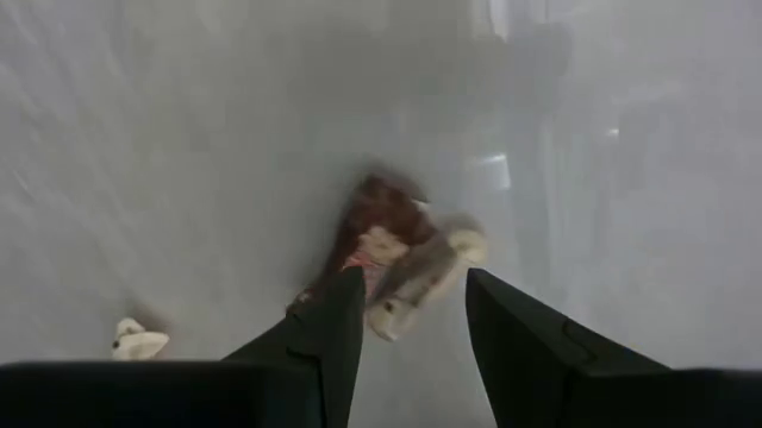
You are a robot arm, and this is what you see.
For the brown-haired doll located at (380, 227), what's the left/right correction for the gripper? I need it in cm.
It's 1.2 centimetres left.
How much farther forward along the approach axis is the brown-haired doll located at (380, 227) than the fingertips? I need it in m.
0.050 metres.
